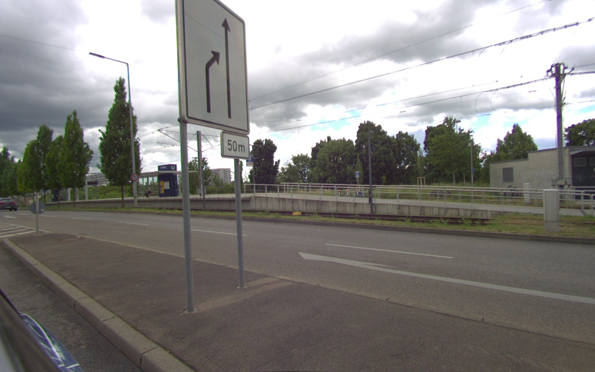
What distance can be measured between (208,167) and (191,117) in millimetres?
53251

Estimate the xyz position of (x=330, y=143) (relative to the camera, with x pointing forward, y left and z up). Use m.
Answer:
(44.71, -5.42, 5.80)

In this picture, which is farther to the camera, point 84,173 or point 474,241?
point 84,173

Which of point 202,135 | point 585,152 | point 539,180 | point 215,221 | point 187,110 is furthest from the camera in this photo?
point 202,135

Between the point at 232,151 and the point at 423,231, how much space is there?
7.81 m

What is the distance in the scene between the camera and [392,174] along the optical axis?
44.8 meters

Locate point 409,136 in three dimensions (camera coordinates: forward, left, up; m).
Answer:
(47.70, -18.00, 7.22)

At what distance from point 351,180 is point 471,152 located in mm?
18282

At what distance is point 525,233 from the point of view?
825 cm

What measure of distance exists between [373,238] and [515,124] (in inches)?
1703

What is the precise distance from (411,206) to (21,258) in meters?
15.8

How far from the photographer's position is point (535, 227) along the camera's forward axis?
10274 millimetres

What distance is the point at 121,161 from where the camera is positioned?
2489 cm

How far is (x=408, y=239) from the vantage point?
28.1 feet

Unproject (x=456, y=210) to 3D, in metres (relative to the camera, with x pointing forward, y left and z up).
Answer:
(15.35, -8.15, -1.21)

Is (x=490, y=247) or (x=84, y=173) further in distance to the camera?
(x=84, y=173)

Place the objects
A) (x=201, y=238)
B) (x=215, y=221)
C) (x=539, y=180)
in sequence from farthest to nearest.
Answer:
(x=539, y=180), (x=215, y=221), (x=201, y=238)

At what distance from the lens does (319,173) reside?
45.6m

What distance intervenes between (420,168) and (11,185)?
60995 millimetres

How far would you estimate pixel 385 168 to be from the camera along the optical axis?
46330 millimetres

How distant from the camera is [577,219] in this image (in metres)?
11.9

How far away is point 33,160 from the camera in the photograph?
38.0m

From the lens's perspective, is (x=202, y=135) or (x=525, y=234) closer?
(x=525, y=234)
